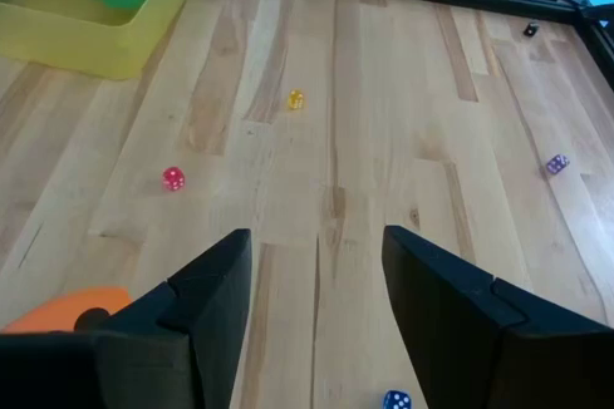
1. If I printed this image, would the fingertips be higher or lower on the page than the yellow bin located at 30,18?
Lower.
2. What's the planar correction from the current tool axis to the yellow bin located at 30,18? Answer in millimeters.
Left by 237mm and up by 66mm.
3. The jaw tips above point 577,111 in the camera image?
No.
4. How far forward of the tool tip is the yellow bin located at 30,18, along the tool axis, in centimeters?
About 28.9cm.
